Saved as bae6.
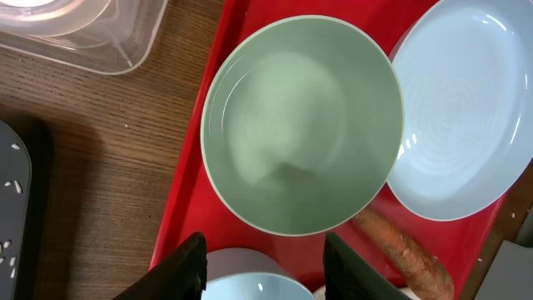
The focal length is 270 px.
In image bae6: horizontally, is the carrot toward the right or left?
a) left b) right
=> b
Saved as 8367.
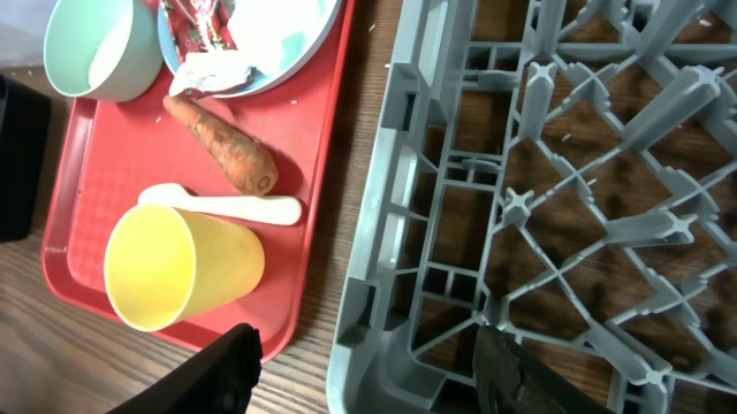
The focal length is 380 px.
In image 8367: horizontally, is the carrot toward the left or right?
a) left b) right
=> a
